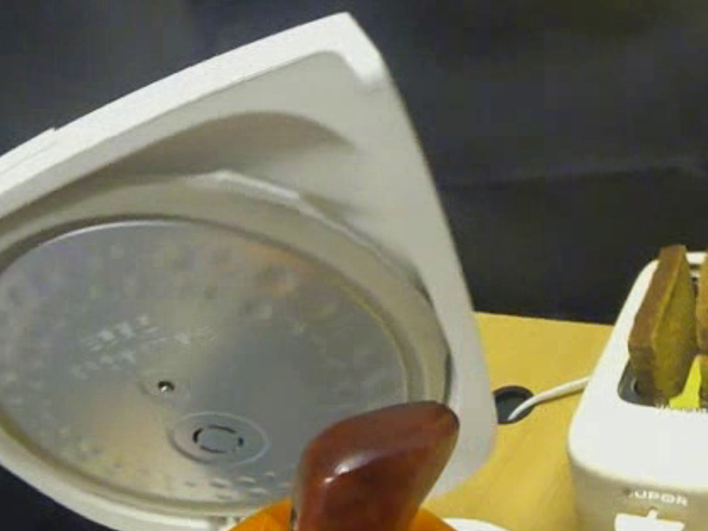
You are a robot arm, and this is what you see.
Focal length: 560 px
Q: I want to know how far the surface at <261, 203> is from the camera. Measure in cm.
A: 14.7 cm
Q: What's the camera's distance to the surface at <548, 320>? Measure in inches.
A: 23.7 in
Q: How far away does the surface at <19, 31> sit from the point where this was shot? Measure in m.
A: 0.588 m
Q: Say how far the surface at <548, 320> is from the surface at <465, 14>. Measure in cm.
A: 39.6 cm
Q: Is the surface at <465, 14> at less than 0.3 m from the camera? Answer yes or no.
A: no
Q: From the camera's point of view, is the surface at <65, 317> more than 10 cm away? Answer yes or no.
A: yes
